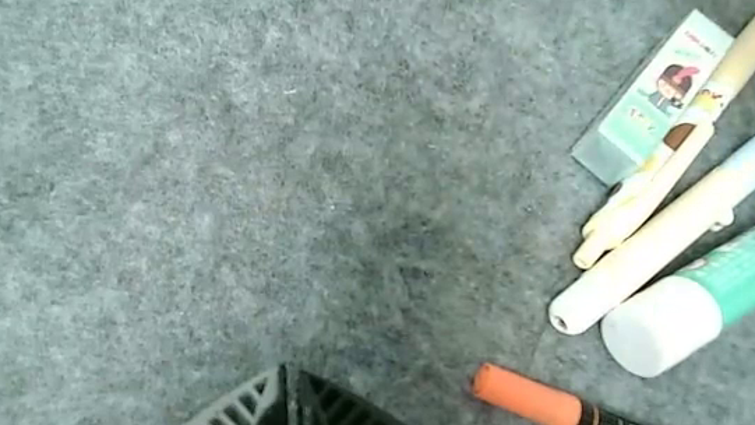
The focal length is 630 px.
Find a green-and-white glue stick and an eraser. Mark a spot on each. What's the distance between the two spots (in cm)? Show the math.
Green-and-white glue stick: pixel (711, 311), depth ≈ 16.1 cm
Eraser: pixel (655, 94), depth ≈ 18.3 cm
Offset across the image ≈ 6.2 cm
Depth offset = 18.3 − 16.1 = 2.2 cm
Total distance = √(offset across the image² + depth offset²) = √(6.2² + 2.2²) = 6.6 cm
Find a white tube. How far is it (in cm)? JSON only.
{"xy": [634, 269], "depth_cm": 16.8}
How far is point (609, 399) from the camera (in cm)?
17.0
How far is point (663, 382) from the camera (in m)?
0.17
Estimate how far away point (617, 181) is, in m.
0.18
